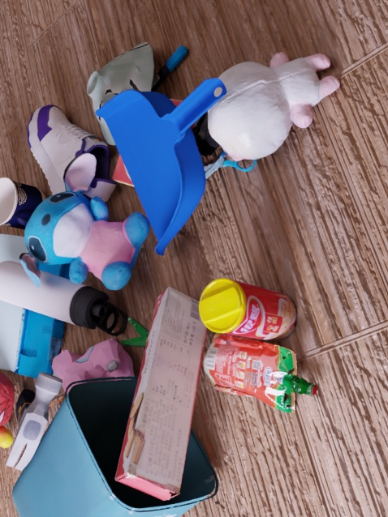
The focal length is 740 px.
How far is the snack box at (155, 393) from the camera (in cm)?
96.9
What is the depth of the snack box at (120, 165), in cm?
114.6
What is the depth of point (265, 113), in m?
0.943
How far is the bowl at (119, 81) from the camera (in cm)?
119.6
